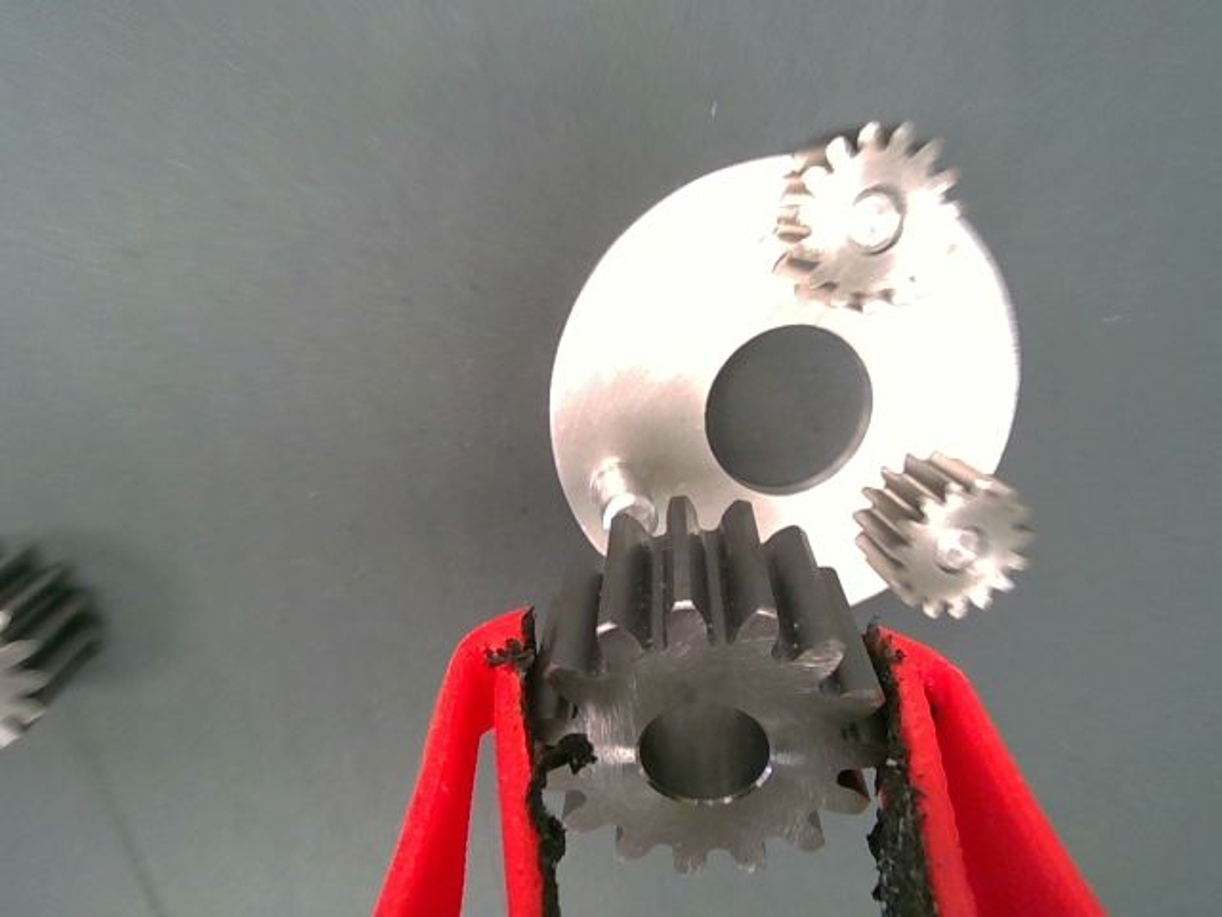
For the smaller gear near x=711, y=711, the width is 4 cm.
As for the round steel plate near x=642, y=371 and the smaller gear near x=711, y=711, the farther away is the round steel plate.
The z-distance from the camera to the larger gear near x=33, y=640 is 21 cm.
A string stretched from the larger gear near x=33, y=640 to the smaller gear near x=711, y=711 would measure 22 cm.
